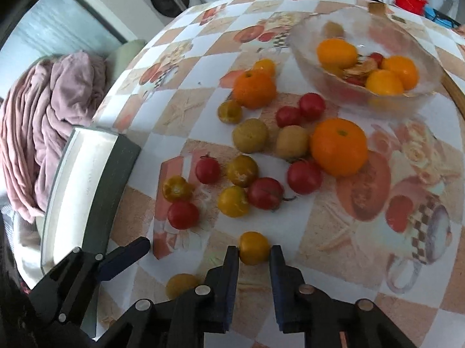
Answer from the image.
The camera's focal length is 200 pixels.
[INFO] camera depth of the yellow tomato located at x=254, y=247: 11.8 centimetres
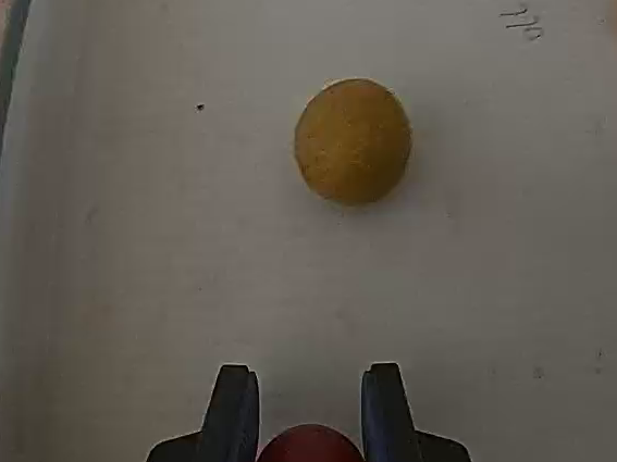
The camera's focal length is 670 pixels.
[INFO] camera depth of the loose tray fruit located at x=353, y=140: 13.4 centimetres
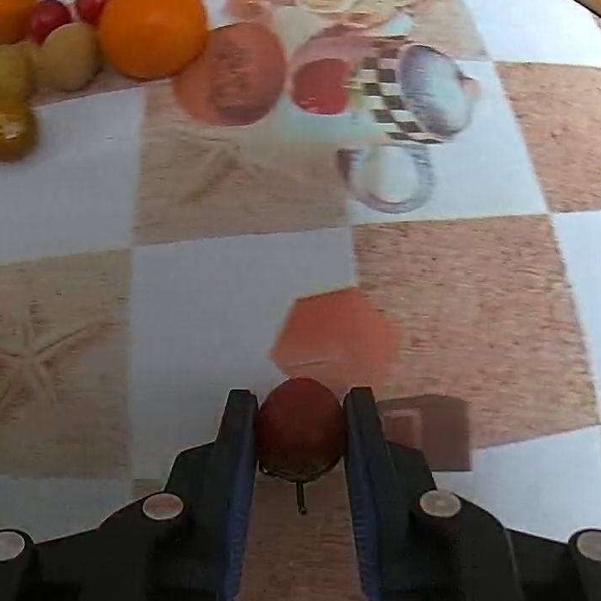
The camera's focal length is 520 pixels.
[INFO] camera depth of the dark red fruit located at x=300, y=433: 11.0 centimetres
